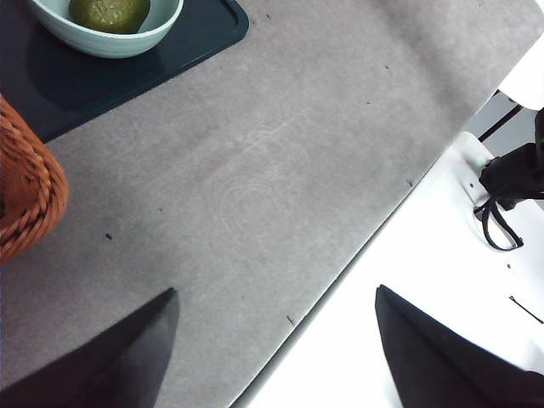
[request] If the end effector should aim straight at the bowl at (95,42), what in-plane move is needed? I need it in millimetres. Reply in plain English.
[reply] Move the gripper 140 millimeters to the left and 83 millimeters up.
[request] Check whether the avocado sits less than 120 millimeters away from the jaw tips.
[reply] No
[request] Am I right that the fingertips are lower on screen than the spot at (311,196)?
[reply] Yes.
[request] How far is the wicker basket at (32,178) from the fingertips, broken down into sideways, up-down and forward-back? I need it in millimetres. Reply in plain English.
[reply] Should be 145 millimeters to the left, 5 millimeters up and 114 millimeters forward.
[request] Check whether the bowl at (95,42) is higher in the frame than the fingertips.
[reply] Yes.
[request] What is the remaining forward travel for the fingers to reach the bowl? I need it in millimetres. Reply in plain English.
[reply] I'd say 215 millimeters.
